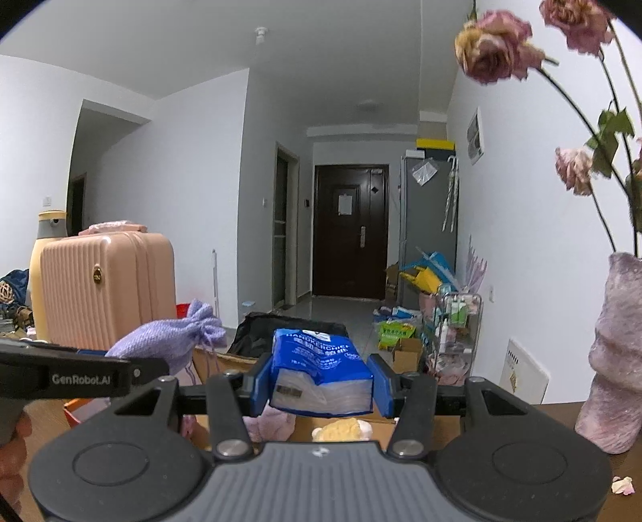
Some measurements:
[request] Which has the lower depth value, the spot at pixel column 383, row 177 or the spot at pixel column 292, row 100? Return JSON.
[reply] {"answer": "spot at pixel column 292, row 100"}
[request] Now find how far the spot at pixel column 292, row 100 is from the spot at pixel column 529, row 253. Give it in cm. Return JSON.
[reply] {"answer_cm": 340}
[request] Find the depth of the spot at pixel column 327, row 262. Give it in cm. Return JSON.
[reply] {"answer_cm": 482}
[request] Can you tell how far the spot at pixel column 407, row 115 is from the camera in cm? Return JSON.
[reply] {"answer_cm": 349}
